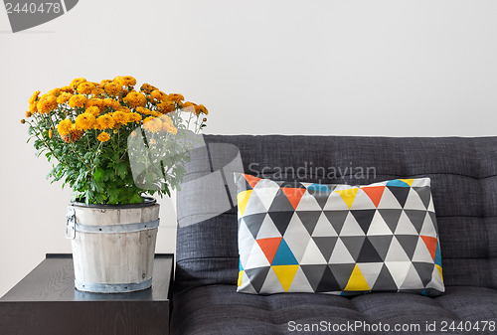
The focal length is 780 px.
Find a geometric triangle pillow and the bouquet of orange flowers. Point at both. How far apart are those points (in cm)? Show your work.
Geometric triangle pillow: pixel (338, 237), depth ≈ 200.6 cm
Bouquet of orange flowers: pixel (108, 133), depth ≈ 179.9 cm
Difference in the image plane ≈ 61.1 cm
Depth difference = 200.6 - 179.9 = 20.7 cm
Total distance = √(difference in the image plane² + depth difference²) = √(61.1² + 20.7²) = 64.5 cm
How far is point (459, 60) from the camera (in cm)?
257.8
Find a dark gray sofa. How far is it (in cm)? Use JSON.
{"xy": [389, 162], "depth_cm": 219.1}
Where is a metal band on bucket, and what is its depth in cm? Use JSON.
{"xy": [118, 228], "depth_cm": 182.5}
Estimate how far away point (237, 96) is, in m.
2.498
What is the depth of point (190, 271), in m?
2.051
